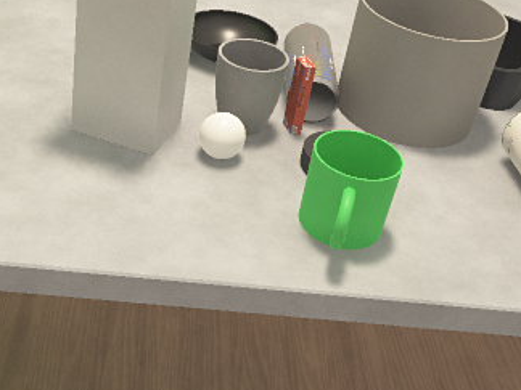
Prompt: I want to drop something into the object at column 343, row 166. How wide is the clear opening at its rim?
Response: around 0.070 m

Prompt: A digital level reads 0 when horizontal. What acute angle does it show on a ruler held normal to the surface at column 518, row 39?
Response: around 0 deg

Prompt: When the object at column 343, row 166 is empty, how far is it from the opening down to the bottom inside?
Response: around 0.068 m

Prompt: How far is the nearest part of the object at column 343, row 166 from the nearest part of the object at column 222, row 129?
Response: around 0.075 m

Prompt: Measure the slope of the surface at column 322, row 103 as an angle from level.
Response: around 90 deg

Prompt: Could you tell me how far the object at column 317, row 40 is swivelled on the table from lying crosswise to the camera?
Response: around 90 deg

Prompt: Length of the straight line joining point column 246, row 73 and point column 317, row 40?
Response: around 0.161 m

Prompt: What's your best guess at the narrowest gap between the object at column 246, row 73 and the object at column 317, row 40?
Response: around 0.017 m

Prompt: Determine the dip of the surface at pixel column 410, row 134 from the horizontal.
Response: around 90 deg

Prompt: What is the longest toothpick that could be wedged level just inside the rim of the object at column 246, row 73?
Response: around 0.062 m

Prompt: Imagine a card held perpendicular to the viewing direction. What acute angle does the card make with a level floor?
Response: around 55 deg

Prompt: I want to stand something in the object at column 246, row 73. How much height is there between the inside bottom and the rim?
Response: around 0.074 m

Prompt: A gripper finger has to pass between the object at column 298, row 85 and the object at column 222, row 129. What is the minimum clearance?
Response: around 0.066 m

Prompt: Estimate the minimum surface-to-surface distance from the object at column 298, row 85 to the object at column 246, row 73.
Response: around 0.009 m

